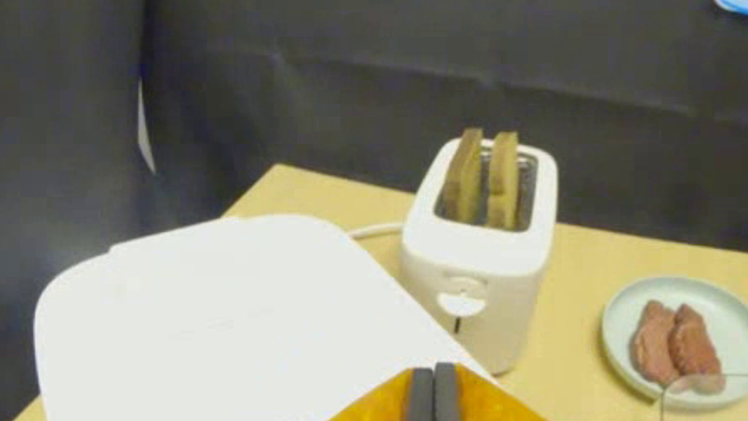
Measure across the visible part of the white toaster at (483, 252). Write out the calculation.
Actual size ≈ 13.2 cm
Opposite edges: (403, 230), (543, 269)
Apparent size = √((543 − 403)² + (269 − 230)²) = 145 px
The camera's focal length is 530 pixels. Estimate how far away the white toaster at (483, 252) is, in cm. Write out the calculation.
Distance = focal length × actual size / apparent size = 530 × 13.2 / 145 = 48.2 cm
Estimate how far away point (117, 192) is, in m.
0.877
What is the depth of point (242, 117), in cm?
91.0
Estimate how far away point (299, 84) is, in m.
0.858
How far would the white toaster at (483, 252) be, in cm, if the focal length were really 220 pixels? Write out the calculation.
Distance = focal length × actual size / apparent size = 220 × 13.2 / 145 = 20.0 cm
